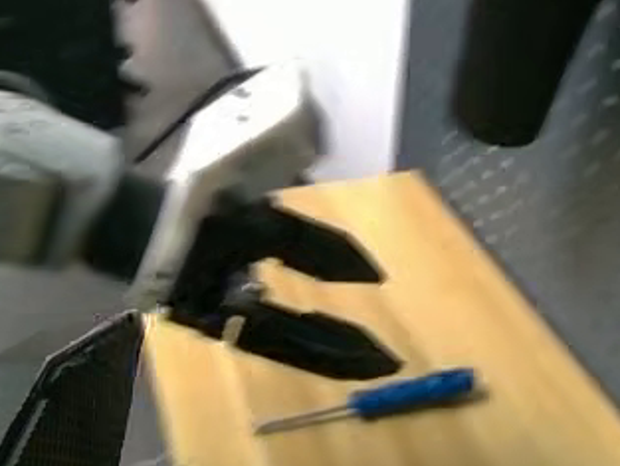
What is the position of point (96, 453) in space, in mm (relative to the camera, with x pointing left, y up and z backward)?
(23, -24, -83)

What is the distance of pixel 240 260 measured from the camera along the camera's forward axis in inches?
13.35

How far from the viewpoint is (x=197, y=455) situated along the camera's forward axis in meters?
0.479

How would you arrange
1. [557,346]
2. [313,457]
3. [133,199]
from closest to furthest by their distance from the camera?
[133,199] → [313,457] → [557,346]

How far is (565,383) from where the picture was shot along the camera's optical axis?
530mm

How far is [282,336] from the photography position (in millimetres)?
352

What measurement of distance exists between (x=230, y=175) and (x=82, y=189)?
0.057 metres

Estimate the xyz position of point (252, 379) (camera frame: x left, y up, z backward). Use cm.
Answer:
(3.9, -10.1, -53.3)

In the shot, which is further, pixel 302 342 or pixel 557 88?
pixel 557 88

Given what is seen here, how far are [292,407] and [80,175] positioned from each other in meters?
0.263

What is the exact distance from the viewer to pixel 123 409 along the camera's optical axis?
95 millimetres

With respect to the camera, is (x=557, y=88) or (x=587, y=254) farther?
(x=587, y=254)

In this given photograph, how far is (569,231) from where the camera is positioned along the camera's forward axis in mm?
558

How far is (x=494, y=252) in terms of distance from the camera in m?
0.661

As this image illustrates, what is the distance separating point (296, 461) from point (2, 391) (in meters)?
0.422

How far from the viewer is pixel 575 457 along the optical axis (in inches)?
18.87

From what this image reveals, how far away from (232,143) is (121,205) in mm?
55

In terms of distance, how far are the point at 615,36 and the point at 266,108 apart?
26.8 centimetres

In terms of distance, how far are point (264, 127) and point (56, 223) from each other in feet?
0.294

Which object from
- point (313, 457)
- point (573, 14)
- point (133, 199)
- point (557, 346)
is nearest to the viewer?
point (133, 199)

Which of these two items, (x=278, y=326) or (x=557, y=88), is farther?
(x=557, y=88)

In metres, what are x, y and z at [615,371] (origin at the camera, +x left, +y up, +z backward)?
(-0.214, -0.097, -0.533)

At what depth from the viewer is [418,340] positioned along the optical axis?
56.4cm
